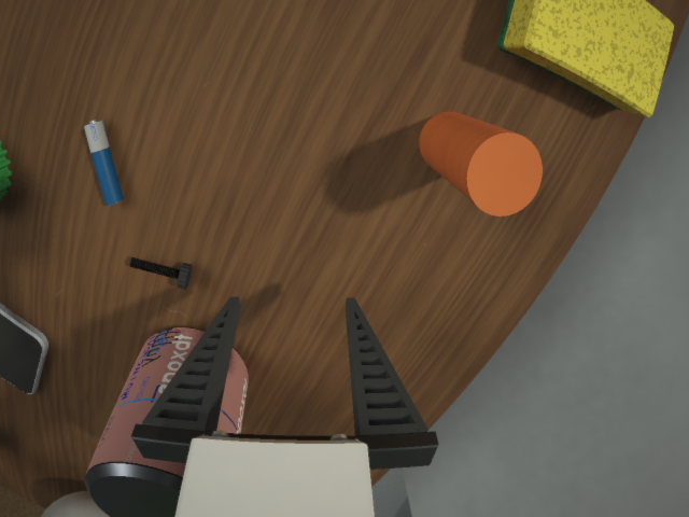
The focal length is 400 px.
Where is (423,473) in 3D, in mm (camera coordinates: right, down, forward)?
(155, 411, 688)

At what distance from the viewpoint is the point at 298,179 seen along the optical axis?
0.654ft

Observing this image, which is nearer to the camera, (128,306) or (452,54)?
(452,54)

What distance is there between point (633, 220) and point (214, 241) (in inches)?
21.84

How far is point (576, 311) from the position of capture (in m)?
0.526

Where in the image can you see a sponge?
(593, 46)

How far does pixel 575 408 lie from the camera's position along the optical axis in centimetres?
45.8

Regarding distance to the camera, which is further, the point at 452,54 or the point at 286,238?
the point at 286,238

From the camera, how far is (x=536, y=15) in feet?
0.466

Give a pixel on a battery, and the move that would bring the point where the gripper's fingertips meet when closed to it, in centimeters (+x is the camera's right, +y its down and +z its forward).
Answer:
[103, 162], offset (-9.8, -6.9, -0.3)

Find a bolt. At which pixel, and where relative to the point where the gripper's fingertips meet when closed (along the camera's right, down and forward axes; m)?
(165, 270), offset (-0.074, -0.014, 0.027)

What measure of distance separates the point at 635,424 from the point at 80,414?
0.574 m

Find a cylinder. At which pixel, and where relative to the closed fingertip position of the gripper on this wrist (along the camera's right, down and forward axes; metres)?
[482, 162], offset (0.073, -0.055, -0.042)

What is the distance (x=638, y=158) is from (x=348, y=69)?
550 millimetres

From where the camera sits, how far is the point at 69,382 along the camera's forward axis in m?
0.248

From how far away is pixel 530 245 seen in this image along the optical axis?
22.9 centimetres

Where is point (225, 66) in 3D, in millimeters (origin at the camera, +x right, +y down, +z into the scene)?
(-56, -91, 170)

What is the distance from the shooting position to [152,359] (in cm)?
20.1

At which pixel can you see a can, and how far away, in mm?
[116,452], 142 mm

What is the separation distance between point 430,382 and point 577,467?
0.330 metres

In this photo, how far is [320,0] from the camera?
6.33 inches
